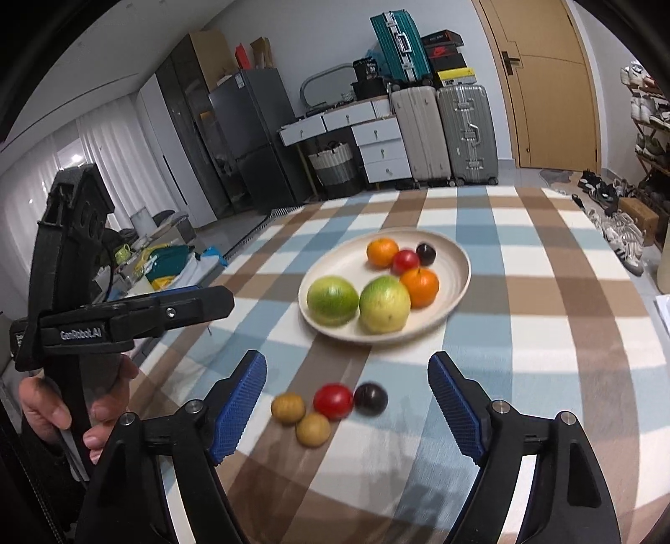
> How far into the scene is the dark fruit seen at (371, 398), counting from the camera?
~17.7 cm
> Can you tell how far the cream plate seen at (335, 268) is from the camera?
~35.1 cm
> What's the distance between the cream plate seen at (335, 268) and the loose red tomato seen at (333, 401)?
~20.5 cm
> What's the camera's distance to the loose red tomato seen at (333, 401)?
~18.0 cm
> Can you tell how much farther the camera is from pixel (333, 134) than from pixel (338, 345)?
~175.0 cm
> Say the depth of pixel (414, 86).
~129.5 cm
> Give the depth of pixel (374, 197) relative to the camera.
~56.3 cm
